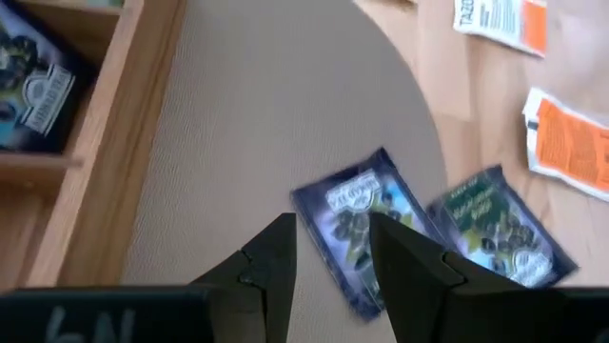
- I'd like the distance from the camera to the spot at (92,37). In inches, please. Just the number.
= 6.1
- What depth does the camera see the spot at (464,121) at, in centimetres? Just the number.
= 21.4
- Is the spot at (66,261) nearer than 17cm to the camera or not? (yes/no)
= yes
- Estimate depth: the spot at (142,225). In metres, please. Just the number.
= 0.152
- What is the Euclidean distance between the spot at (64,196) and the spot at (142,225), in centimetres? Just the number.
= 4.9
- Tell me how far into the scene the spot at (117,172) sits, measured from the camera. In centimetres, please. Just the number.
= 13.7
